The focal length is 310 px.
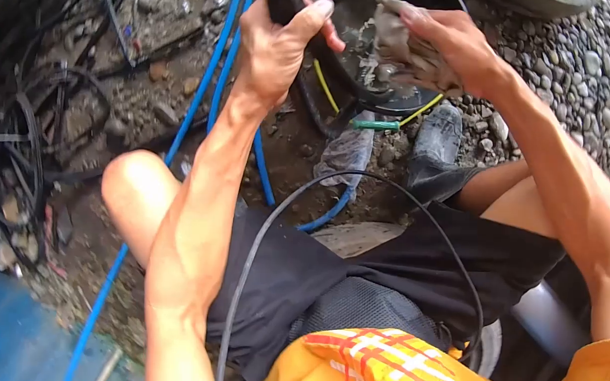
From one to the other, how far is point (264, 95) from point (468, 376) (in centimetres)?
32.5

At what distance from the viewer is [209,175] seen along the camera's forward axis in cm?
27.2

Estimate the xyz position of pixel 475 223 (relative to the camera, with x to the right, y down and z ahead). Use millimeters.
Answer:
(231, 46, 369)

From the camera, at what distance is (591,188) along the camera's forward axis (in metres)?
0.192

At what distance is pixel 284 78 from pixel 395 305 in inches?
11.39

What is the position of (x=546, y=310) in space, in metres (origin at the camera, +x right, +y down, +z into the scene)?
(0.648, 0.338, 0.593)

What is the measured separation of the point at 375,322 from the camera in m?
0.333

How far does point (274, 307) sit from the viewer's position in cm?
35.9

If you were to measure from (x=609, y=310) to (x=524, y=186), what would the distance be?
0.203 meters

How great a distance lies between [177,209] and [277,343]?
219mm

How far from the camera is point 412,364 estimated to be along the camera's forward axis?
0.723ft

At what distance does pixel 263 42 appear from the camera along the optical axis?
248mm

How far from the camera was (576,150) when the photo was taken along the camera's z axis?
0.677 ft

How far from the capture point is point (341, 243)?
1.951 feet

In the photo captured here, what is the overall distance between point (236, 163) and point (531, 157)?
30.4 centimetres

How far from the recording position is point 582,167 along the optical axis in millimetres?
200

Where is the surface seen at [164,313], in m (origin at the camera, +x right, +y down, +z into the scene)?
(-0.141, 0.116, 0.258)

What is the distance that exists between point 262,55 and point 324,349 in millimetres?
290
